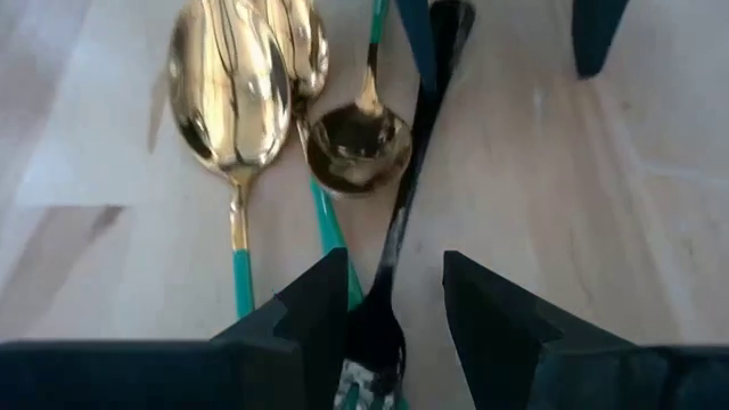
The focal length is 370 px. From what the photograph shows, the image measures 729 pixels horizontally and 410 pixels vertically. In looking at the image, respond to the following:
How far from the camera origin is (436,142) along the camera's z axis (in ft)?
0.453

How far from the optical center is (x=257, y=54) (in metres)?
0.121

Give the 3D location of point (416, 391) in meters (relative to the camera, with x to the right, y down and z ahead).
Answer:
(0.015, 0.054, 0.105)

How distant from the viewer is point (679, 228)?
12.5 cm

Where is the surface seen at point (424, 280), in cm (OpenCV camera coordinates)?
(2.0, 2.5, 11.8)

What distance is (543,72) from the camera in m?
0.152

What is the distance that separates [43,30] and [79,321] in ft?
0.436

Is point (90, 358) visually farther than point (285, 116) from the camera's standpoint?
No

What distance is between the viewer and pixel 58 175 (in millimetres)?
132

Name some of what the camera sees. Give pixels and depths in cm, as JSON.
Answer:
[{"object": "dark fork", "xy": [398, 228], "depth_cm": 12.5}]

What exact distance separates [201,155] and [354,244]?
0.061 meters

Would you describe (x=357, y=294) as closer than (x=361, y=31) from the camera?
Yes

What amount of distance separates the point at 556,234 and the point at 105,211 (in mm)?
154

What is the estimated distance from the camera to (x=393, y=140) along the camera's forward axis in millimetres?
127

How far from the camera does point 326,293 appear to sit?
0.076 meters

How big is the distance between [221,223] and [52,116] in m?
0.085

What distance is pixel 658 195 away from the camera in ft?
0.426

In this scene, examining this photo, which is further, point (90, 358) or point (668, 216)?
point (668, 216)
